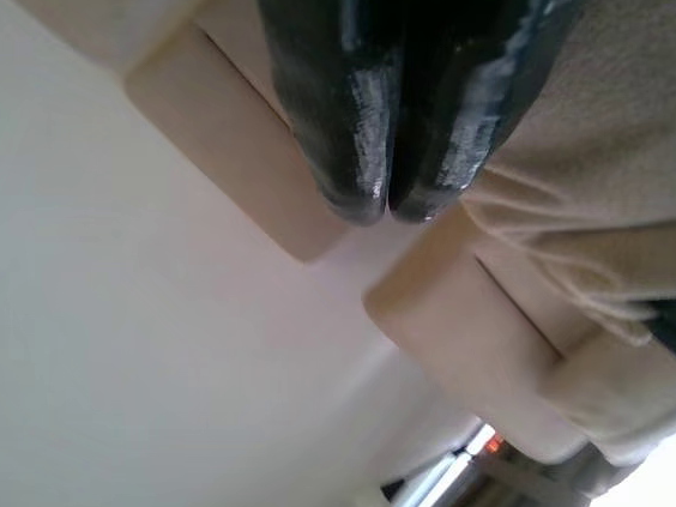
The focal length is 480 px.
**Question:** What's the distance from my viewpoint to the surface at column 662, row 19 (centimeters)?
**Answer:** about 7.7 centimeters

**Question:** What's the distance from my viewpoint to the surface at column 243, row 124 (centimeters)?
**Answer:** about 90.2 centimeters

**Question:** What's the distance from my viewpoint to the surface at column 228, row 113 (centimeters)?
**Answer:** about 89.3 centimeters

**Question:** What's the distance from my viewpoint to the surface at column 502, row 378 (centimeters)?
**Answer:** about 87.8 centimeters

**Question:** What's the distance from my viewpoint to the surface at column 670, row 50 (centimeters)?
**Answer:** about 8.0 centimeters

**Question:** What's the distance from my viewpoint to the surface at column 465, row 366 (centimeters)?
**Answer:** about 87.4 centimeters

